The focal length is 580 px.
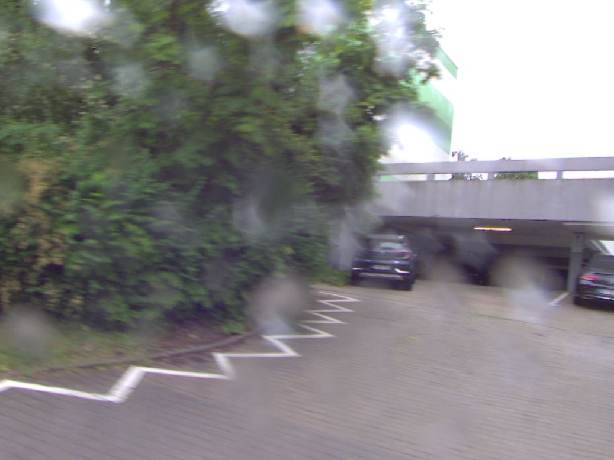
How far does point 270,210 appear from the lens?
8.74m

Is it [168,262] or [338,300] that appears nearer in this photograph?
[168,262]

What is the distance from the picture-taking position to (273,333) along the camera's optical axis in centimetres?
851

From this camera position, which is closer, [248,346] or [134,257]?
[134,257]

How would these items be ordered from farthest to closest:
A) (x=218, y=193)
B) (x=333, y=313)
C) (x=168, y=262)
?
(x=333, y=313)
(x=218, y=193)
(x=168, y=262)

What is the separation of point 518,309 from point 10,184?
1366 cm

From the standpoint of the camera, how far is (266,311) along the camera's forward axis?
31.0ft

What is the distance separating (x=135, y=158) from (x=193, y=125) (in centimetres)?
151

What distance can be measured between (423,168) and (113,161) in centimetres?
1690

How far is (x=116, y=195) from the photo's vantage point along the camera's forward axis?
6.25m

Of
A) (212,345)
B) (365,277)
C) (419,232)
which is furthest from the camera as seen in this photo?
(419,232)

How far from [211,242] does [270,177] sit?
1.84m

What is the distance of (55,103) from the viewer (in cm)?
778

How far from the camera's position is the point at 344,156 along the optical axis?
10.3 metres

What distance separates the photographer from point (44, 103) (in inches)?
328

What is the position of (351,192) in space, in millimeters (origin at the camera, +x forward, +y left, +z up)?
(12218, -878, 726)

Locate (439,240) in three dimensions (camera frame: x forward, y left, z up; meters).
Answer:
(32.19, -6.84, -0.60)

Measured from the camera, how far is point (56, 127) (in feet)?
23.0

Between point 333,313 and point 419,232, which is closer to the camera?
point 333,313

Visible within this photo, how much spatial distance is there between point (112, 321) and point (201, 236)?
1.49 meters

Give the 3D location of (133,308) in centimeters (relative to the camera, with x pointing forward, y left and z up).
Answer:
(700, 215, -93)

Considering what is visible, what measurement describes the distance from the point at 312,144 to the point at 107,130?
3.35 meters

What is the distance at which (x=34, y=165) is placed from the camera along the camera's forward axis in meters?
5.91
